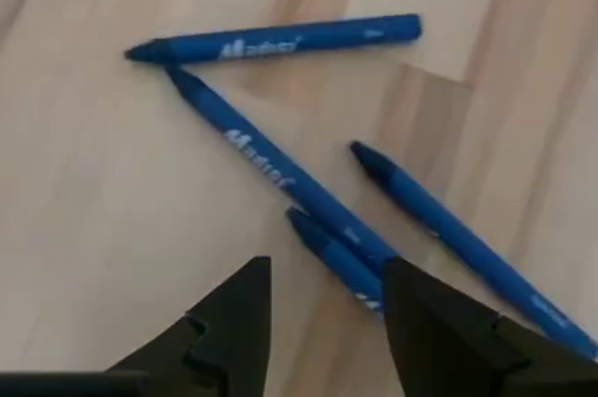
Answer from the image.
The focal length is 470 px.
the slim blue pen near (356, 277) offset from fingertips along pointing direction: 0.015 metres.
